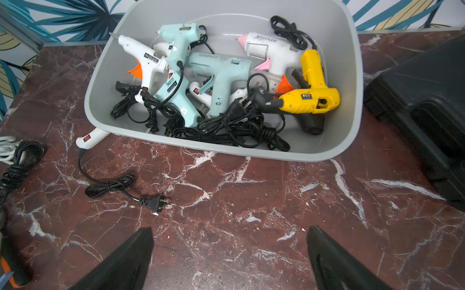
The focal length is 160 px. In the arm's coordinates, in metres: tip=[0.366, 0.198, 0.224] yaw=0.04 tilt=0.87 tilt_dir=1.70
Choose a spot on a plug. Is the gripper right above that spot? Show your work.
Plug: at (154, 202)
Going straight down, the gripper lands at: (241, 222)
Error right in the image ≈ -0.158 m
Error up in the image ≈ 0.029 m
Image right, in the arm's axes = (cos(yaw), sin(yaw)) = (cos(0.04), sin(0.04)) = (0.999, 0.040)
Image up, in the arm's axes = (-sin(yaw), cos(yaw)) = (-0.040, 0.999)
Move = error right × image right + error up × image up = -0.158 × (0.999, 0.040) + 0.029 × (-0.040, 0.999) = (-0.159, 0.023) m
Target = tip + move = (0.366, 0.198) + (-0.159, 0.023) = (0.207, 0.221) m
Length of the move = √((-0.159)² + 0.023²) = 0.161 m
Lined up (within 0.02 m)? 0.161 ≥ 0.02, so no
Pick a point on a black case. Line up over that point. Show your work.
Black case: at (414, 97)
Going straight down, the gripper lands at: (241, 222)
Error right in the image ≈ 0.278 m
Error up in the image ≈ 0.173 m
Image right, in the arm's axes = (cos(yaw), sin(yaw)) = (cos(0.04), sin(0.04)) = (0.999, 0.040)
Image up, in the arm's axes = (-sin(yaw), cos(yaw)) = (-0.040, 0.999)
Move = error right × image right + error up × image up = 0.278 × (0.999, 0.040) + 0.173 × (-0.040, 0.999) = (0.271, 0.184) m
Target = tip + move = (0.366, 0.198) + (0.271, 0.184) = (0.637, 0.382) m
Length of the move = √(0.271² + 0.184²) = 0.328 m
Already lined up (within 0.02 m)? 0.328 ≥ 0.02, so no
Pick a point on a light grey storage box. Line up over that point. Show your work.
Light grey storage box: at (322, 17)
Going straight down, the gripper lands at: (241, 222)
Error right in the image ≈ 0.174 m
Error up in the image ≈ 0.358 m
Image right, in the arm's axes = (cos(yaw), sin(yaw)) = (cos(0.04), sin(0.04)) = (0.999, 0.040)
Image up, in the arm's axes = (-sin(yaw), cos(yaw)) = (-0.040, 0.999)
Move = error right × image right + error up × image up = 0.174 × (0.999, 0.040) + 0.358 × (-0.040, 0.999) = (0.160, 0.365) m
Target = tip + move = (0.366, 0.198) + (0.160, 0.365) = (0.526, 0.563) m
Length of the move = √(0.160² + 0.365²) = 0.399 m
Already lined up (within 0.02 m)? 0.399 ≥ 0.02, so no
